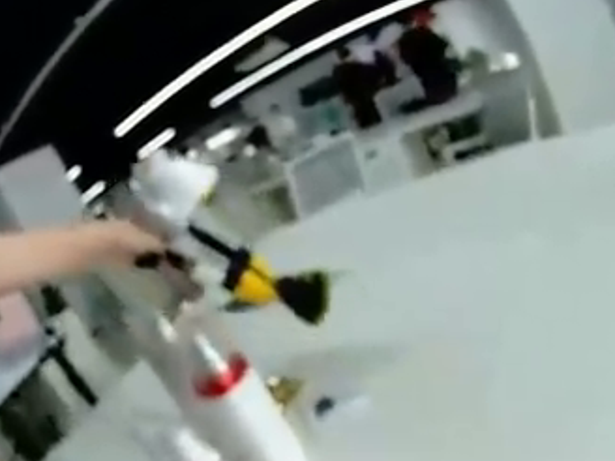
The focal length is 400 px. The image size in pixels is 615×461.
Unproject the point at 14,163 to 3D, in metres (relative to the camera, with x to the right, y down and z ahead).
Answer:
(-3.352, -0.960, 3.738)

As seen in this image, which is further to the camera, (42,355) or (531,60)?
(531,60)

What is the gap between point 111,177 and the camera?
5212 mm

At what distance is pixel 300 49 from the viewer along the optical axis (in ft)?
15.620

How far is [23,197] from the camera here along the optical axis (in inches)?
143.49

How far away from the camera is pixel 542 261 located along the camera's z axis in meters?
0.432

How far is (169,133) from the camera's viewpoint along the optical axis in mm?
5254

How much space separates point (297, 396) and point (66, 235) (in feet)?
1.008

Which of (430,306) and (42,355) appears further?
(42,355)

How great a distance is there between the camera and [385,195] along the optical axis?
1.047 m

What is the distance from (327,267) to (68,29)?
3263 millimetres

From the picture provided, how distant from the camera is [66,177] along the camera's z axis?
4192 millimetres

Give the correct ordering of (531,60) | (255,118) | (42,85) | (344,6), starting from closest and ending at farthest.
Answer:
(531,60)
(42,85)
(344,6)
(255,118)

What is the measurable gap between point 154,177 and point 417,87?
3322 millimetres

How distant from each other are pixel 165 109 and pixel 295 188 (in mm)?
4108

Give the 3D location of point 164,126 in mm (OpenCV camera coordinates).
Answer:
(-1929, -1522, 5225)

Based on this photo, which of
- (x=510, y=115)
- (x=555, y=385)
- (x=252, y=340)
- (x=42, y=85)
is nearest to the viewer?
(x=555, y=385)

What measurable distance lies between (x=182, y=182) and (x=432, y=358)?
0.296m

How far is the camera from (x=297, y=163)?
5.864 ft

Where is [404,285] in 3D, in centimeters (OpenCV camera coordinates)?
(13.6, 7.3, 54.3)

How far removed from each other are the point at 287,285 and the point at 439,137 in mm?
2166

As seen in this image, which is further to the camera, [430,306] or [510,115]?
[510,115]

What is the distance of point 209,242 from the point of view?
0.429m
